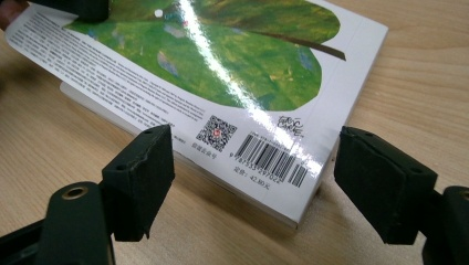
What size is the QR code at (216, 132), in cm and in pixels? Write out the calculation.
True size ≈ 1.4 cm
Edges: (210, 144), (223, 120)
Apparent size = sqrt((223 - 210)^2 + (144 - 120)^2) = 27 px
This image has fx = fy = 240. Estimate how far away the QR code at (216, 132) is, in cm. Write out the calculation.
Distance = focal length * true size / apparent size = 240 * 1.4 / 27 = 12.4 cm
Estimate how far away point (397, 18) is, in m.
0.169
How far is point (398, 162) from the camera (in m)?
0.065
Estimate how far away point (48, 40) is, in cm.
14.3
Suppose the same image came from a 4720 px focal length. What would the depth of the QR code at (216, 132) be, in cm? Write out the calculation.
Distance = focal length * true size / apparent size = 4720 * 1.4 / 27 = 244.7 cm
